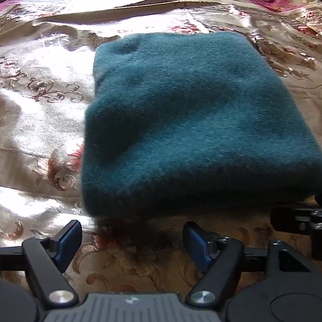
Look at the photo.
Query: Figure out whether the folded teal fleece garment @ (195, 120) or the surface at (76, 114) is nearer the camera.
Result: The folded teal fleece garment @ (195, 120) is nearer the lens.
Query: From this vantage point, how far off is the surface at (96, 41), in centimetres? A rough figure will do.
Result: That's 40 centimetres.
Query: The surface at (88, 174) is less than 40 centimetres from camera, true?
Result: Yes.
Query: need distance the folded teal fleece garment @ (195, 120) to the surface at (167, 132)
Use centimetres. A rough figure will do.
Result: That's roughly 3 centimetres.
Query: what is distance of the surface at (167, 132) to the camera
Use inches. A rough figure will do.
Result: About 7 inches from the camera.
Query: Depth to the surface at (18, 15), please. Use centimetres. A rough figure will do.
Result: The camera is 60 centimetres from the surface at (18, 15).
